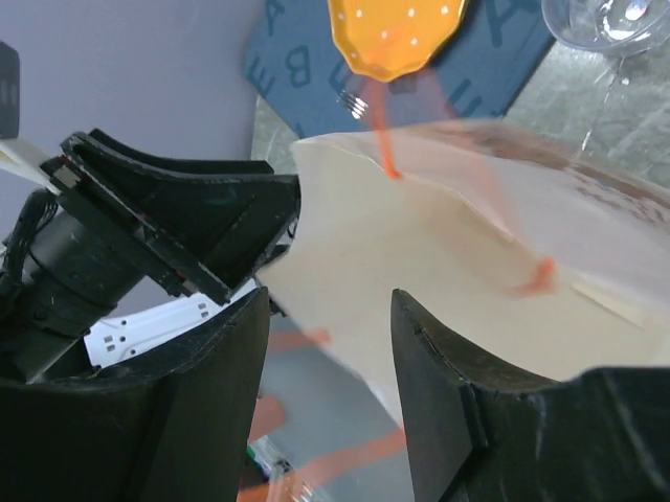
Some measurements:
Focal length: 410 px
How far does the spot at pixel x=213, y=405 lie from the point of view of this shot? No need to be exact. Answer in a sentence.
The spot at pixel x=213, y=405 has a depth from the camera of 9 centimetres.
If you measured straight from the spot at pixel x=213, y=405 to the spot at pixel x=300, y=310 with a ruler, what would you get? No need to be exact. Answer in a sentence.
Measured point to point, the spot at pixel x=213, y=405 and the spot at pixel x=300, y=310 are 16 centimetres apart.
If I drew a straight line from the spot at pixel x=208, y=386 to the spot at pixel x=500, y=124, how long would it be? No need to be exact. Answer in a sentence.
The real-world distance between the spot at pixel x=208, y=386 and the spot at pixel x=500, y=124 is approximately 40 centimetres.
Is the distance from the camera to the spot at pixel x=500, y=124 greater than the distance to the spot at pixel x=208, y=386? Write 1 for yes and 0 for no.
1
quick q: the spot at pixel x=300, y=310 under 17 centimetres from the cam? Write 1 for yes and 0 for no.
0
Who's closer to the camera, the spot at pixel x=229, y=417 or the spot at pixel x=57, y=225? Answer in a sentence.
Of the spot at pixel x=229, y=417 and the spot at pixel x=57, y=225, the shallower in depth is the spot at pixel x=229, y=417.
